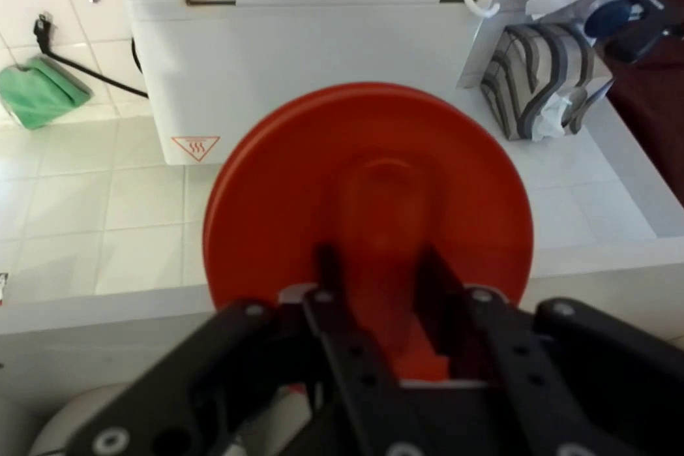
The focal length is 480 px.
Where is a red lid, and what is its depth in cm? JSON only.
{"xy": [369, 173], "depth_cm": 15.0}
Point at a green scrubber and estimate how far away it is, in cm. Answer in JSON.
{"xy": [38, 91], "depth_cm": 71.7}
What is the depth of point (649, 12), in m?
0.69
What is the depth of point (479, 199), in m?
0.16
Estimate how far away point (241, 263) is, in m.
0.16
